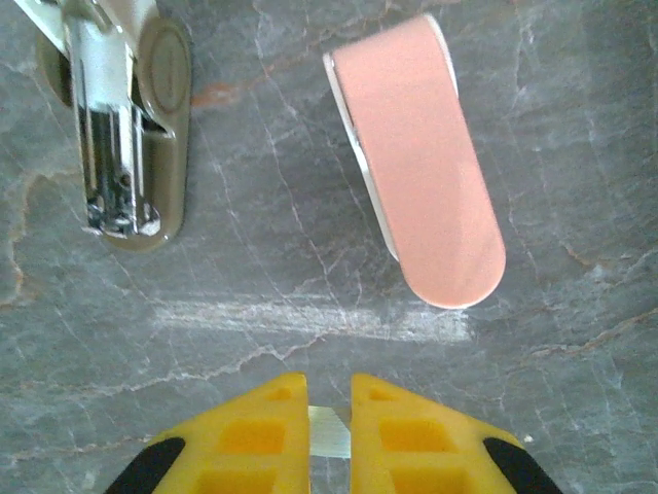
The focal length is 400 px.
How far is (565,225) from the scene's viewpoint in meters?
0.120

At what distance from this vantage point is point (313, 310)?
134 millimetres

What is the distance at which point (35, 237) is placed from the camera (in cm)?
13.4

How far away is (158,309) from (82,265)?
0.097 ft

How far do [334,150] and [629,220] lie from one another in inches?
3.55

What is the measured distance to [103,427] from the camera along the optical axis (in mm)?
153

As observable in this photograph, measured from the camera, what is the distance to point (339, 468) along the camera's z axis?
15.0 cm

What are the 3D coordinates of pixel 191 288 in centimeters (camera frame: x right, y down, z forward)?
(-4.8, 1.5, 13.5)

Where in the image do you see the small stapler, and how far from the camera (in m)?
(129,124), 0.102 m

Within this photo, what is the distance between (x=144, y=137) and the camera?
10.7cm

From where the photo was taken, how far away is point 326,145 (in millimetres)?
119

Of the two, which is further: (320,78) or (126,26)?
(320,78)

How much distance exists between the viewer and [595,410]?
0.445 ft

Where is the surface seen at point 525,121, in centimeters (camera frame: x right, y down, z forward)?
(5.5, -3.4, 11.3)

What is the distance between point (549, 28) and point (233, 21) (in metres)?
0.086

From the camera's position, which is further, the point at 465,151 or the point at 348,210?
the point at 348,210

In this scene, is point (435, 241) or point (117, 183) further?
point (117, 183)

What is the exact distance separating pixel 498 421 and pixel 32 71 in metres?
0.188
